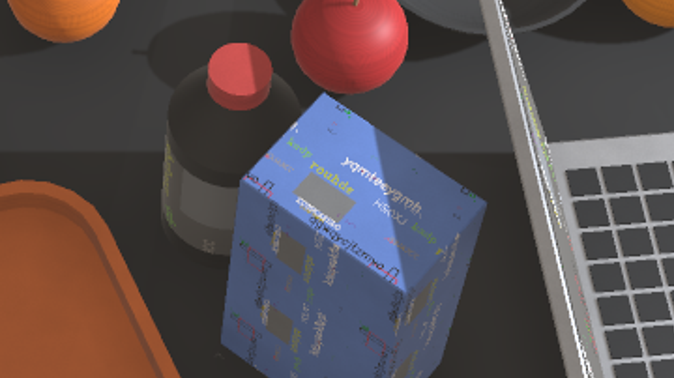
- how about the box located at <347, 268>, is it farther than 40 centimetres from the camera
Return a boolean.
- True
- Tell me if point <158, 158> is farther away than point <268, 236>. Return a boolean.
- True
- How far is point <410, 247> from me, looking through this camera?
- Around 105.0 centimetres
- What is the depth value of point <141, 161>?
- Around 124.4 centimetres
